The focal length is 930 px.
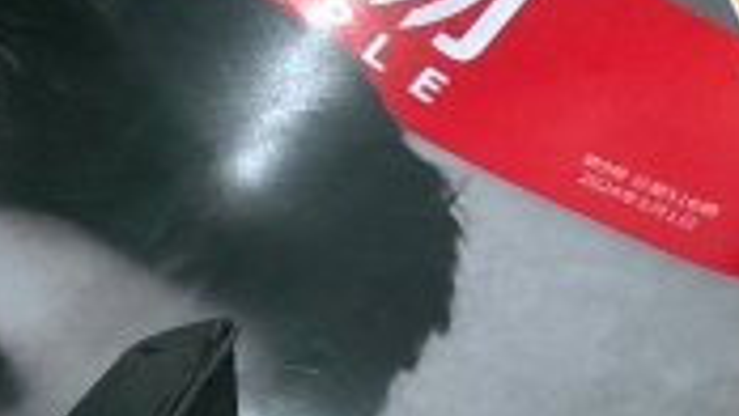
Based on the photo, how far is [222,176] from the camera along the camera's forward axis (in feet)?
0.431

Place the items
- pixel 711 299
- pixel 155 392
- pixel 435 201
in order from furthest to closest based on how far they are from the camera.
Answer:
pixel 435 201 > pixel 711 299 > pixel 155 392

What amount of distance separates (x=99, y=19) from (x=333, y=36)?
3.5cm

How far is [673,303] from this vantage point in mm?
99

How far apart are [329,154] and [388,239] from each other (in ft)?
0.067

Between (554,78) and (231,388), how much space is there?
0.248 ft

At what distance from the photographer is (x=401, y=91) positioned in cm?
14.2

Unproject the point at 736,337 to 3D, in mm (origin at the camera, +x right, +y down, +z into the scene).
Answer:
(39, 14, 94)

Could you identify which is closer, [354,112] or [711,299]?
[711,299]

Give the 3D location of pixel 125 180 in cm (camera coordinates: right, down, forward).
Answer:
(-3.3, -0.3, 13.1)

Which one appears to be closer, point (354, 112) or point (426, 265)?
point (426, 265)

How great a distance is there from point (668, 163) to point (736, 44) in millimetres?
32

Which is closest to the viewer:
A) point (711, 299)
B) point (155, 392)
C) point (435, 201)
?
point (155, 392)

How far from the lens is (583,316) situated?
3.99 inches

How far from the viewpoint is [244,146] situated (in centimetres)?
13.6

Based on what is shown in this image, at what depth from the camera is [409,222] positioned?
12.0 centimetres

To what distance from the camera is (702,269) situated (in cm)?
10.2

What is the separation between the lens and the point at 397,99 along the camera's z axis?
0.141 metres

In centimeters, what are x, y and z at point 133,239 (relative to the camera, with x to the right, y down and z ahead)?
(-3.0, 0.4, 12.3)

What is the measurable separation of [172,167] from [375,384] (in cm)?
4.9

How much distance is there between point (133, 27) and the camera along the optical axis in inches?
5.85

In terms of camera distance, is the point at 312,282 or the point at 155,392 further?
the point at 312,282
